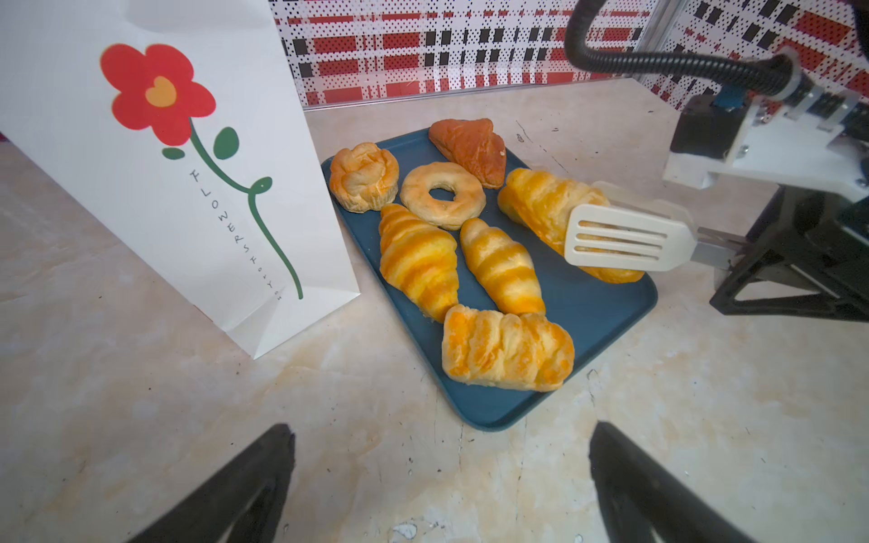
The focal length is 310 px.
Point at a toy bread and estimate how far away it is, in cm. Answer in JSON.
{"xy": [417, 250], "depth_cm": 29.6}
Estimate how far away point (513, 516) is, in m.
0.228
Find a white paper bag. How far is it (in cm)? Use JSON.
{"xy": [149, 100], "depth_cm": 13.7}
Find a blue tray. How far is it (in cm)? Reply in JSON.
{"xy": [595, 310], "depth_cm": 33.2}
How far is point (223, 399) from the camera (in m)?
0.257
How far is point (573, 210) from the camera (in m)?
0.258
